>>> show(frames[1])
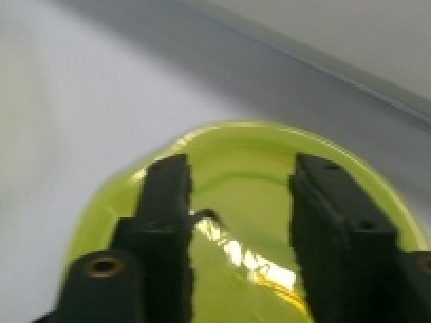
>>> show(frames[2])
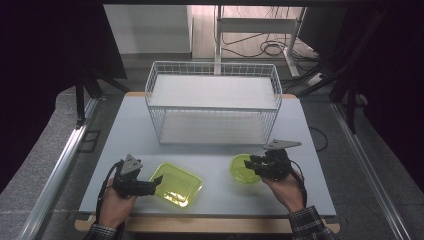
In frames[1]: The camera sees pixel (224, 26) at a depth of 27.6 cm.
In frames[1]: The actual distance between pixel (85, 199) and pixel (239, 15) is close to 13.1 cm.
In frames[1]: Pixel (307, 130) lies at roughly 22.7 cm from the camera.
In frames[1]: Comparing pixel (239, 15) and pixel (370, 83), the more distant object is pixel (239, 15).
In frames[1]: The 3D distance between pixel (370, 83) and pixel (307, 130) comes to 3.7 cm.
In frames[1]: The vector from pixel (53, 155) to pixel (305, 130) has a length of 13.4 cm.
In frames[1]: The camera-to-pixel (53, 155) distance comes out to 24.6 cm.
